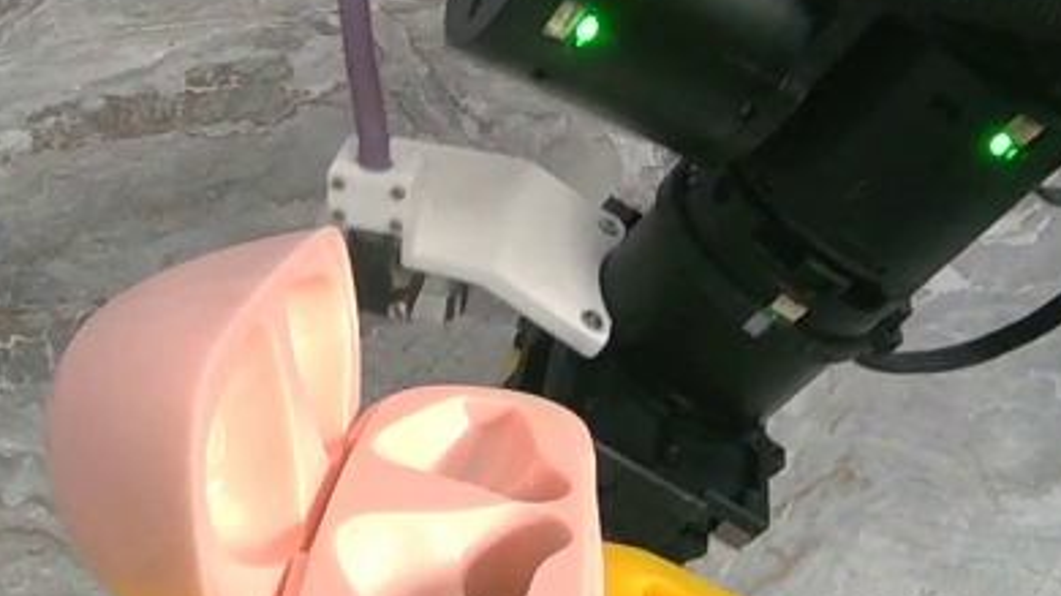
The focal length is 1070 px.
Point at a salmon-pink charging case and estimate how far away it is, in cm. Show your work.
Position in the image: (412, 548)
Edge pixels: (80, 551), (599, 551)
Size in pixels = 599 - 80 = 519 px
Actual size ≈ 3.4 cm
Distance from the camera = focal length * actual size / size in pixels = 1070 * 3.4 / 519 = 7.0 cm
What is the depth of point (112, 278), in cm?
38.4
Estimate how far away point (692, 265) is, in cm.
24.0
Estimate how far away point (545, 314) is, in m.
0.251
